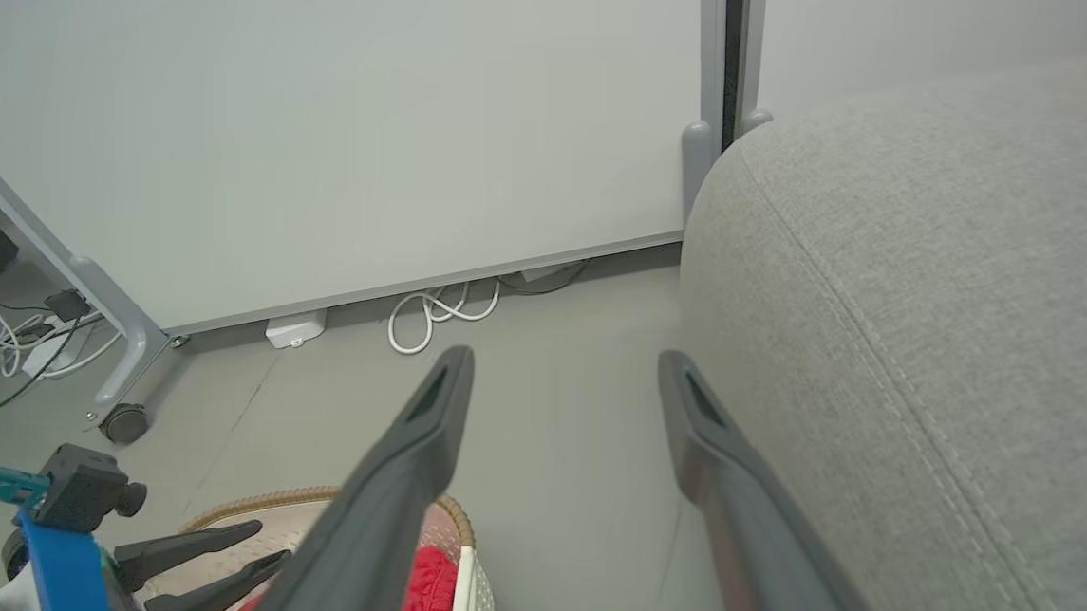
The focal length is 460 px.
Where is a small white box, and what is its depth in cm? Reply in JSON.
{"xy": [295, 330], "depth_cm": 81.0}
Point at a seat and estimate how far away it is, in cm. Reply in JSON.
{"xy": [961, 286], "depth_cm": 17.3}
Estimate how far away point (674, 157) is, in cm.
64.5
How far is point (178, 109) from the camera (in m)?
0.56
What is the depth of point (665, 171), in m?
0.66
